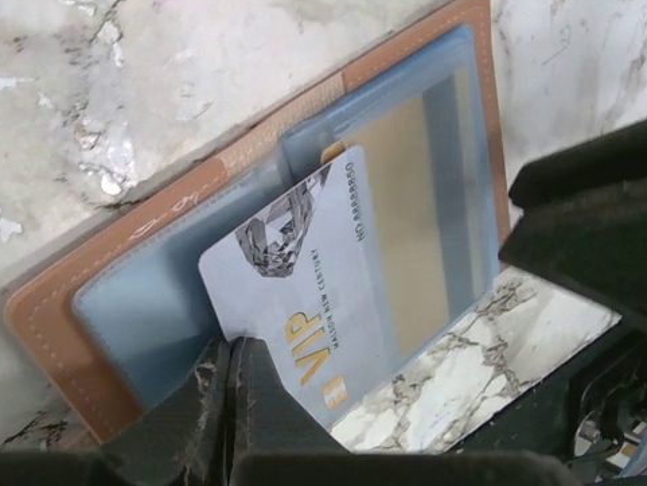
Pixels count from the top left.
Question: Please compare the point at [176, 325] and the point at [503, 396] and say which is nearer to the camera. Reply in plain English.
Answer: Looks like the point at [176, 325].

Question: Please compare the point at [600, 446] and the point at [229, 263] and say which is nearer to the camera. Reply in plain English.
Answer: Looks like the point at [229, 263].

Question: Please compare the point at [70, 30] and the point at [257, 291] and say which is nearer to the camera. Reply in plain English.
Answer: Looks like the point at [70, 30].

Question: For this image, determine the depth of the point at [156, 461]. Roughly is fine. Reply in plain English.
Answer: Somewhere near 7 centimetres.

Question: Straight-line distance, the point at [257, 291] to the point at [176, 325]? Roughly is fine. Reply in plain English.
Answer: Estimated: 2 centimetres.

